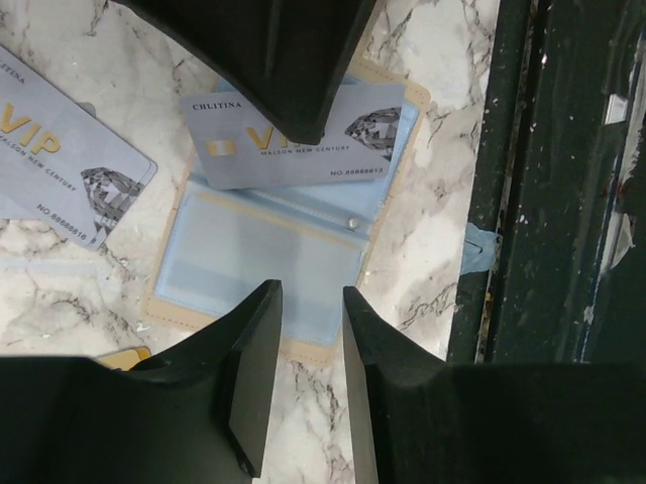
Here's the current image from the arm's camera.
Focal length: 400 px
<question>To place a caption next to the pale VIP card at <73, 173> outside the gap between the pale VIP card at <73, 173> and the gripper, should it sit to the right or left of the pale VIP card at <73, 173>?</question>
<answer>left</answer>
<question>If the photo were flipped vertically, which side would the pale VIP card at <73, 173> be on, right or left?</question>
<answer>left</answer>
